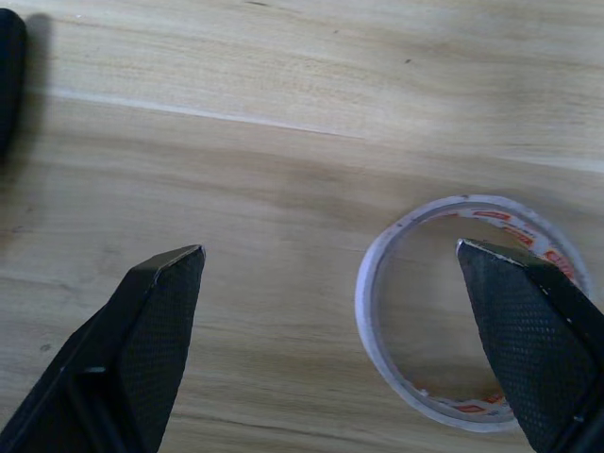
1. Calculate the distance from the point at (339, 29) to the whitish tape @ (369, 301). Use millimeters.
128 mm
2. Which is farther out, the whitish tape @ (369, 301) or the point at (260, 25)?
The point at (260, 25)
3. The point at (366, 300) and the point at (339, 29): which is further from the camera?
The point at (339, 29)
